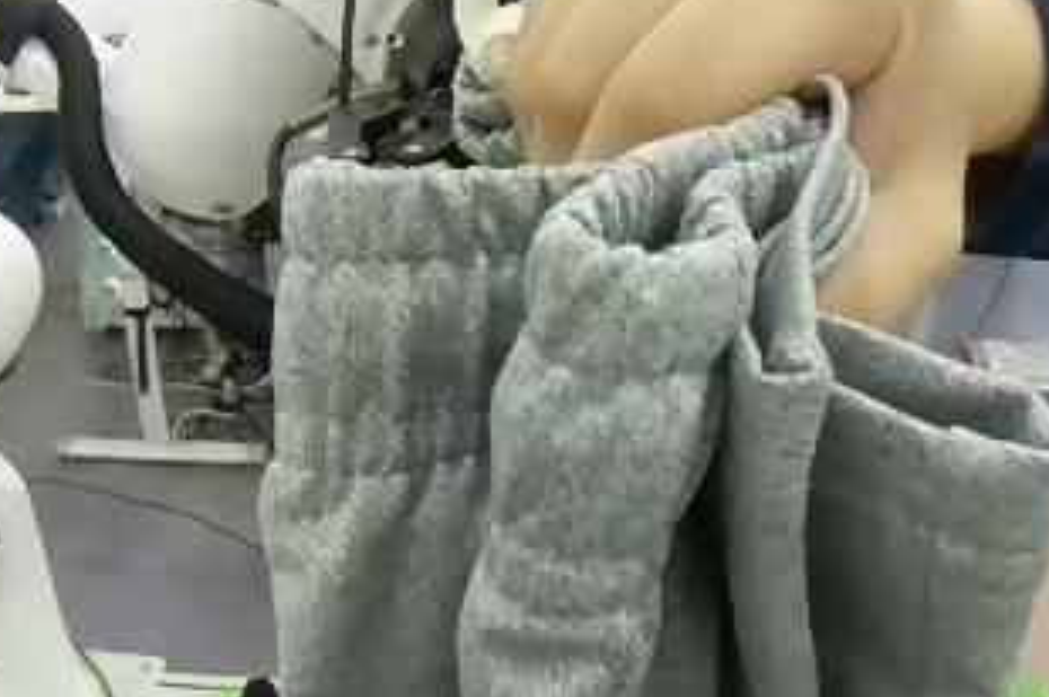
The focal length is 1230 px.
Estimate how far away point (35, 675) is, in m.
0.722
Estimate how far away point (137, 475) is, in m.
2.463
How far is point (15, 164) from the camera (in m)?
2.448
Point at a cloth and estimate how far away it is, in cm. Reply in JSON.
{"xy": [529, 678], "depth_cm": 11.4}
